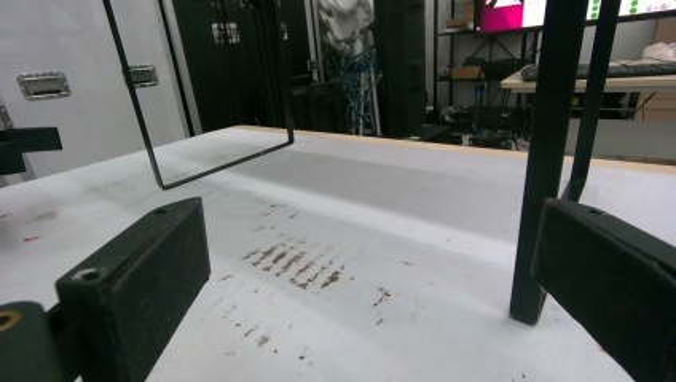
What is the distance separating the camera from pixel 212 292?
0.205 meters

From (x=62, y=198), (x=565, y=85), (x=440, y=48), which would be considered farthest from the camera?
(x=440, y=48)

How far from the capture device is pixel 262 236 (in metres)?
0.262

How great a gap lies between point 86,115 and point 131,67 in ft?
1.017

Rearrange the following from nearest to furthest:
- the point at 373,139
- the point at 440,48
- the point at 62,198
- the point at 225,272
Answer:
the point at 225,272
the point at 62,198
the point at 373,139
the point at 440,48

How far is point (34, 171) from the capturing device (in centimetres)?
149.0

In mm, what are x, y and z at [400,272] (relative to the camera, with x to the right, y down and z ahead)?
(37, 49, 205)

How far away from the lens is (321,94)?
1963 millimetres

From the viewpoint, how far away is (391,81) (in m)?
2.345

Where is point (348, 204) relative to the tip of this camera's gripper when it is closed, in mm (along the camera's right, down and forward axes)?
(1, 6, 189)

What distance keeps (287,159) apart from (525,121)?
7.208ft

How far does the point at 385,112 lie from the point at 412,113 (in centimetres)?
18.9

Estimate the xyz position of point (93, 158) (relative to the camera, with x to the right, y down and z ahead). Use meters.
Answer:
(-1.167, -0.152, 1.643)

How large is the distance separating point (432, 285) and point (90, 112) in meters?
1.894

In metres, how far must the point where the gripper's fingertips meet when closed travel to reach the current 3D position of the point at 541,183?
0.072

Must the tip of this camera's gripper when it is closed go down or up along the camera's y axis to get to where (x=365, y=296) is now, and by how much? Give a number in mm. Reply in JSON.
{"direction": "down", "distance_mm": 52}

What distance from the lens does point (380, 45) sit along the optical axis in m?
2.323

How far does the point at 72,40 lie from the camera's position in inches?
59.31

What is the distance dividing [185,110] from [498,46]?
2.441 metres

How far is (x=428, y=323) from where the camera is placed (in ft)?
0.547

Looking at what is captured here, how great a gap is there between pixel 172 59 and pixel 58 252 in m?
1.818

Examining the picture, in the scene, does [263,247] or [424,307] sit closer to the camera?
[424,307]

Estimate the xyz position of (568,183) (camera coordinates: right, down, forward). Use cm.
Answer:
(19.8, -0.5, 29.5)

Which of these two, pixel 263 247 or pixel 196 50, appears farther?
pixel 196 50

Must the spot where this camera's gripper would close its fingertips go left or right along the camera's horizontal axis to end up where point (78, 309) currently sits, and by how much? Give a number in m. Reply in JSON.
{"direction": "left", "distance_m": 0.050}

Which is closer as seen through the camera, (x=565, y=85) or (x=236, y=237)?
(x=565, y=85)

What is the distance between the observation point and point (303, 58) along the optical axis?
2.443 metres
